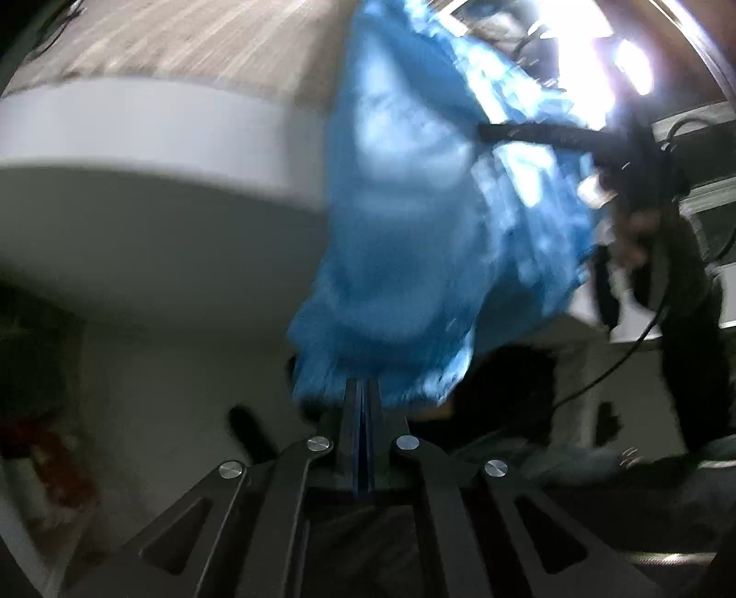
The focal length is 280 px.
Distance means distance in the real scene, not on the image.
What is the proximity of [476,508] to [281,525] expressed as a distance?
0.05 metres

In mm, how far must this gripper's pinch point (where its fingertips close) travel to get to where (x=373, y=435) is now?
51

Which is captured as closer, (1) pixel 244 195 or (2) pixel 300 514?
(2) pixel 300 514

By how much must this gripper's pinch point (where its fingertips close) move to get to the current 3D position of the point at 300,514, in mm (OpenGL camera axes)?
(-13, -9, 83)

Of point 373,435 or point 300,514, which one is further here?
point 373,435

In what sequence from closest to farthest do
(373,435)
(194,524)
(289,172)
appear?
(194,524)
(373,435)
(289,172)

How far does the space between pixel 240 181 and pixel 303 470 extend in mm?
106

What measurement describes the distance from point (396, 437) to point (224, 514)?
2.10 inches

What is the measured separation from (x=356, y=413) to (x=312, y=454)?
0.02 m

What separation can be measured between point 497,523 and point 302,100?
0.621 feet

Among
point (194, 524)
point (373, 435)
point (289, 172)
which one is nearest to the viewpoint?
point (194, 524)

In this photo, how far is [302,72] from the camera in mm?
122

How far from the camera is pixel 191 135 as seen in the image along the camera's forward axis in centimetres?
8.7

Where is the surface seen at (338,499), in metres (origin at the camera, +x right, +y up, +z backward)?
(-0.007, -0.049, -0.061)

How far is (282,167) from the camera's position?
0.11 meters

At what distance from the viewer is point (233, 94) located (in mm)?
96

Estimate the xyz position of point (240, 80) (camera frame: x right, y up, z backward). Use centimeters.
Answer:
(-6.3, 11.7, -9.8)

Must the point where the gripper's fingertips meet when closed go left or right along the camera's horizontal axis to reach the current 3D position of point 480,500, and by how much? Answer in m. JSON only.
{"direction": "right", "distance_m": 0.029}

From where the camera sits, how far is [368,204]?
115 mm

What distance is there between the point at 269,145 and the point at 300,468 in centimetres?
12.5

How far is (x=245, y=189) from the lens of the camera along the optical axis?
0.10 meters

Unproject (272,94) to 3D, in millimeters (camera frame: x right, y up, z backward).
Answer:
(-48, 112, -109)

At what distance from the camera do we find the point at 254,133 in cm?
10.3

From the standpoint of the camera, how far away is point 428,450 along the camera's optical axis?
0.224ft

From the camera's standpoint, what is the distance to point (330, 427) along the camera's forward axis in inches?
3.37

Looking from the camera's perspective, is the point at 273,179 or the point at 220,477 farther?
the point at 273,179
